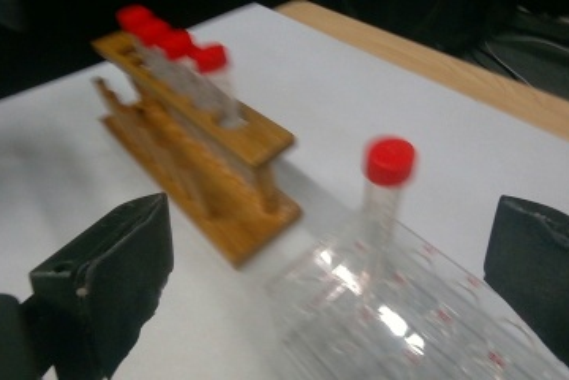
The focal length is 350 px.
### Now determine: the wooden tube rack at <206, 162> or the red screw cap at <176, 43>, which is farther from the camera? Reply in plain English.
Checking the wooden tube rack at <206, 162> against the red screw cap at <176, 43>, the farther from the camera turns out to be the wooden tube rack.

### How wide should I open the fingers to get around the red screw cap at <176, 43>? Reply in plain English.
The red screw cap at <176, 43> is approximately 1.9 cm in width.

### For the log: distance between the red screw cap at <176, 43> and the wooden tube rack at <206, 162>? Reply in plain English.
The distance separating the red screw cap at <176, 43> and the wooden tube rack at <206, 162> is roughly 11.8 cm.

